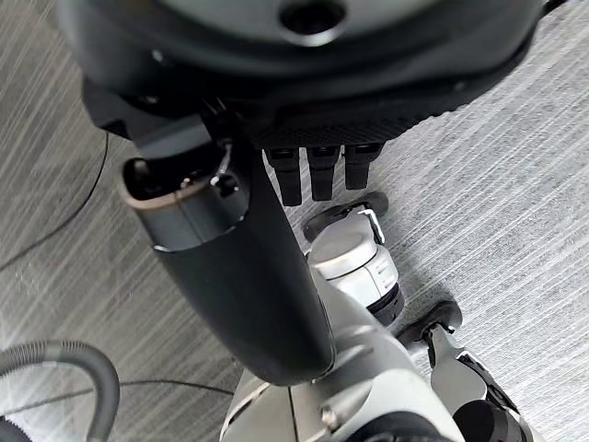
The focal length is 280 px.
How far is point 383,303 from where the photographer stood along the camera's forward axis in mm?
314

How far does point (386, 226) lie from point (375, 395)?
1.732 feet

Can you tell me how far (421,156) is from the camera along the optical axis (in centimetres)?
57.7

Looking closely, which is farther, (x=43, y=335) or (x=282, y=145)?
(x=43, y=335)

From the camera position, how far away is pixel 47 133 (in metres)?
0.70

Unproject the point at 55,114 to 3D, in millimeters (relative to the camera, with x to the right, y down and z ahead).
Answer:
(-593, -283, 686)

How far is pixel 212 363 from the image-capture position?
0.75 metres

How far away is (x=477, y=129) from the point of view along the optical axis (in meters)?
0.55

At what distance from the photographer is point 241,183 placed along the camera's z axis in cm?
6.4

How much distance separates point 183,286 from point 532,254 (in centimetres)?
72.8

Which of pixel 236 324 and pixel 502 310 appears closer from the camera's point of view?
pixel 236 324

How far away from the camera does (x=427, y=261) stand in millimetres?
614

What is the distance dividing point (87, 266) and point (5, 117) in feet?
1.46

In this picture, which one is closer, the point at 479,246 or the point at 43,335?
the point at 479,246

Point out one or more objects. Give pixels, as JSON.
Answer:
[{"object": "floor", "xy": [516, 185]}]

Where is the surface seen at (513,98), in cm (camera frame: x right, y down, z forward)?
(42.3, -25.1, 53.1)

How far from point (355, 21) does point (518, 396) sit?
88.0 centimetres

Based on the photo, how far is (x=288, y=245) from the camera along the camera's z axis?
8.3 centimetres
